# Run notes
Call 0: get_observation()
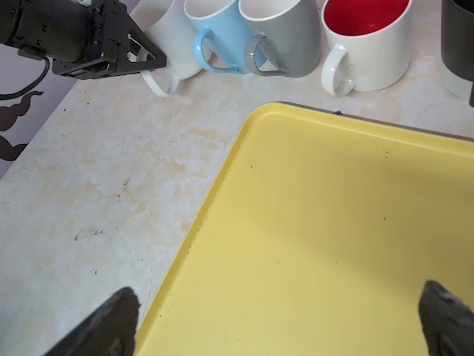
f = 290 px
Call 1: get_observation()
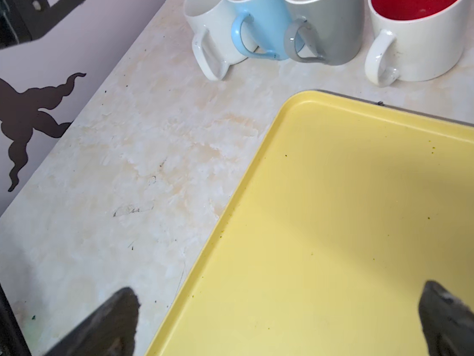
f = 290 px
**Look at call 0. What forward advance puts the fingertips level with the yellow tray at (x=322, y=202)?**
Approx. 16.0 centimeters

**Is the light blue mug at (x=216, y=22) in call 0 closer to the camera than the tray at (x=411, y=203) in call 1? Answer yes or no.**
No

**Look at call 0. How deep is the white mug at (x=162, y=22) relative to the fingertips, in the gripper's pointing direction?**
Approx. 31.9 centimeters

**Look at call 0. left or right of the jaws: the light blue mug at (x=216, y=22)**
Left

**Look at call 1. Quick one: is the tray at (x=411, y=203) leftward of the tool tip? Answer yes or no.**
No

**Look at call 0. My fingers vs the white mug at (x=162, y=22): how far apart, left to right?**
13.8 centimeters to the left

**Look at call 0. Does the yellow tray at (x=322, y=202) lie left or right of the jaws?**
Right

